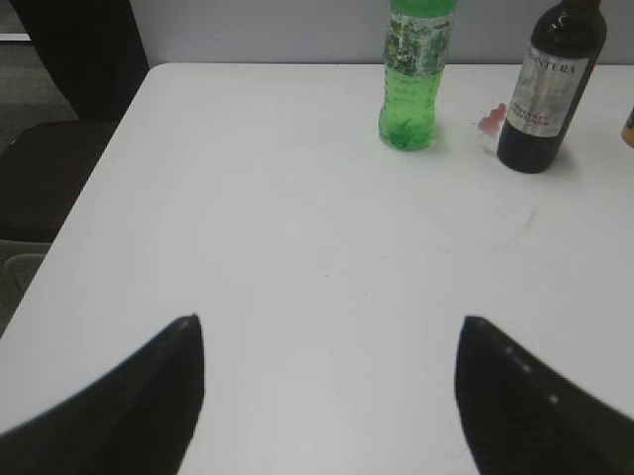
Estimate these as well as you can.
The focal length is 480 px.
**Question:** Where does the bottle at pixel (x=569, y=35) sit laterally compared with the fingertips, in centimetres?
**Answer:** right by 19.8 centimetres

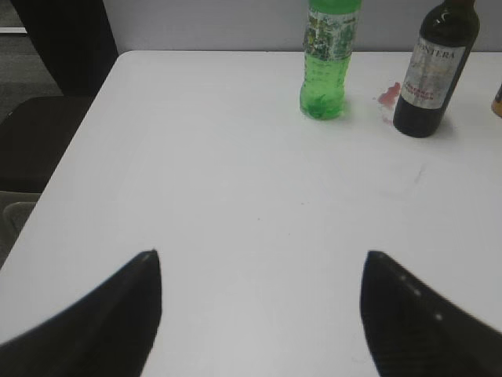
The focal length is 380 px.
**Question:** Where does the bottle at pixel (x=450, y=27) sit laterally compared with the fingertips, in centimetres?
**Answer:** right by 19.8 centimetres

